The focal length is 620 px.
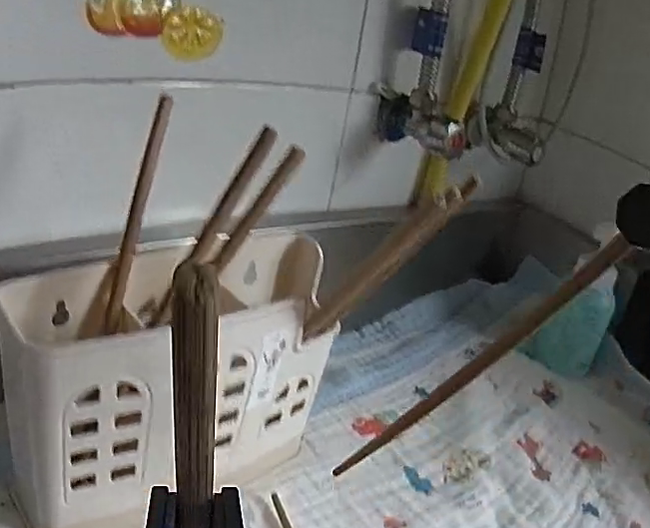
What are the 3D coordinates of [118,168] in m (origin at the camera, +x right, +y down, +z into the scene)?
(-0.135, -0.067, 0.393)

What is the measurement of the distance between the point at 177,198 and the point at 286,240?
0.101m

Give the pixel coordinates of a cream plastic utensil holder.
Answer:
(166,402)

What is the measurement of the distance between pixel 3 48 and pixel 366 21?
288 millimetres

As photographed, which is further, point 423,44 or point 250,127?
point 423,44

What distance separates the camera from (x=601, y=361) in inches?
24.83

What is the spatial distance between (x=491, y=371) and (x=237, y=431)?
1.045 ft

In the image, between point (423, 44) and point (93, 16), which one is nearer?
point (93, 16)

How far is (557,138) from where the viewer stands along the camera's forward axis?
70.5 centimetres

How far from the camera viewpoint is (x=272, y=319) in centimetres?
30.7

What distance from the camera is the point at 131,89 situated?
0.375 metres

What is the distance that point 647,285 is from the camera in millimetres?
623

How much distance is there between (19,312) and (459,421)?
1.164 ft

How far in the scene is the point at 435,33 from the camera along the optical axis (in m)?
0.486

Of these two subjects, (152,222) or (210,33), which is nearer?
(210,33)

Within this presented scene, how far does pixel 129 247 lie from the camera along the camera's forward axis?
0.298 m

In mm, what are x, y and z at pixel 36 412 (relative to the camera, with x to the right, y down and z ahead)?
(-127, 65, 245)

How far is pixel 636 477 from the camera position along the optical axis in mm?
475
